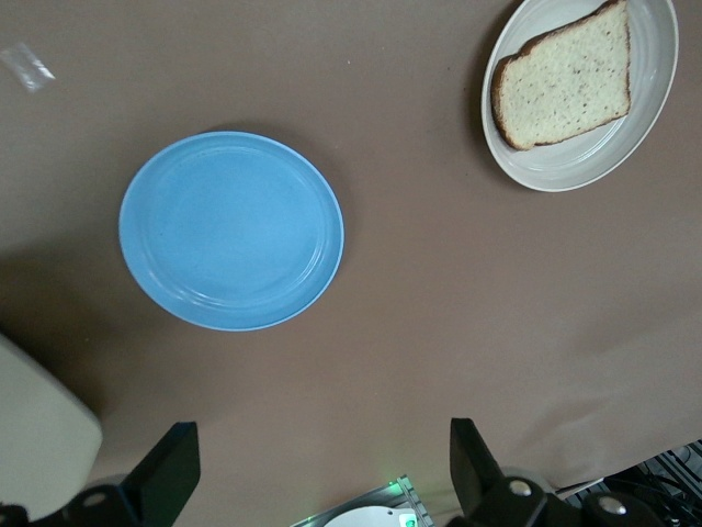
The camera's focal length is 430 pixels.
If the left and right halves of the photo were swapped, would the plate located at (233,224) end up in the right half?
Yes.
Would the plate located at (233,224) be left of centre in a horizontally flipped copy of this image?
No.
